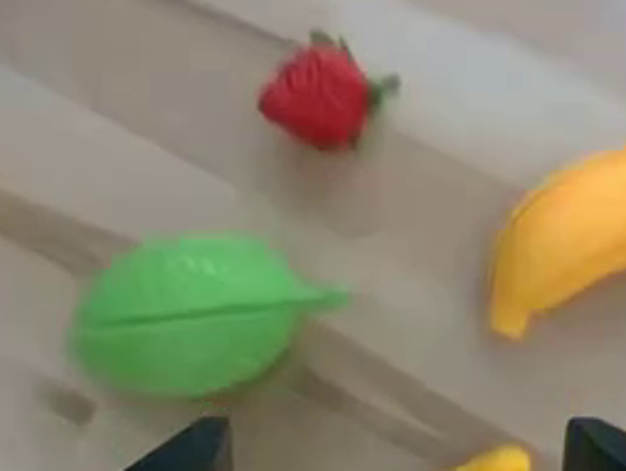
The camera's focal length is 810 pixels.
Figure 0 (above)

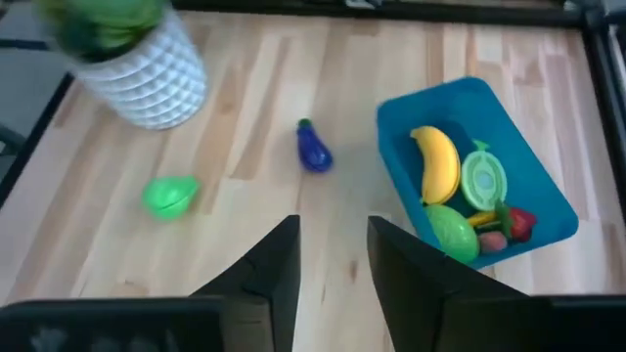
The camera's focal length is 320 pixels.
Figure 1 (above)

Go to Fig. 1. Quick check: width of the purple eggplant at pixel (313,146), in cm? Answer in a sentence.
It's about 3.2 centimeters across.
